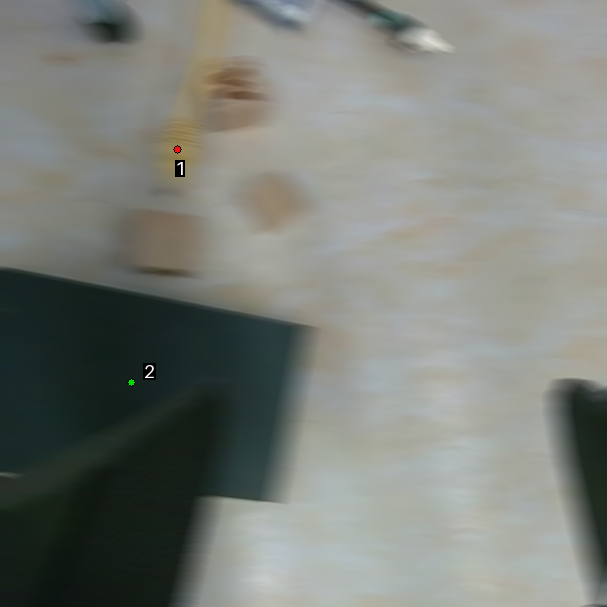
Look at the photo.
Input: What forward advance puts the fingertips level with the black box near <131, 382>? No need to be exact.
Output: 88mm
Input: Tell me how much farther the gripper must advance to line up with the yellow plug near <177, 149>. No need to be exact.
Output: 190mm
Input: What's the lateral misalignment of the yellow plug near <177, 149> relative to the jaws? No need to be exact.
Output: 116mm left
